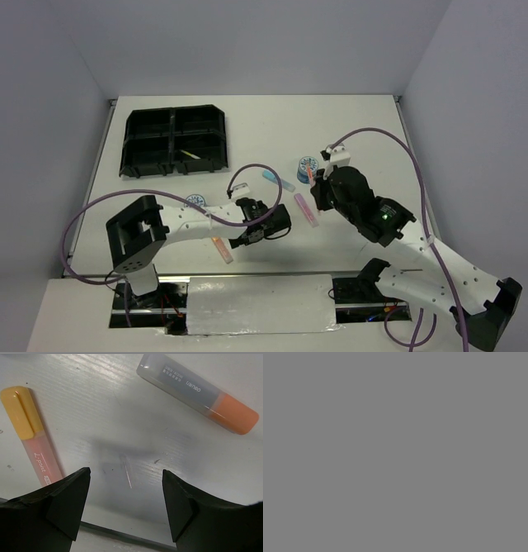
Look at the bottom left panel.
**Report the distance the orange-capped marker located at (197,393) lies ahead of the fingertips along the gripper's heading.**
That'd be 4.7 centimetres.

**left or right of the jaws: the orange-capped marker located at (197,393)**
That's right.

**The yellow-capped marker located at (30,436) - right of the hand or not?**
no

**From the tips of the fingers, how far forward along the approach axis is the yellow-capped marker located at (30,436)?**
2.4 centimetres more.

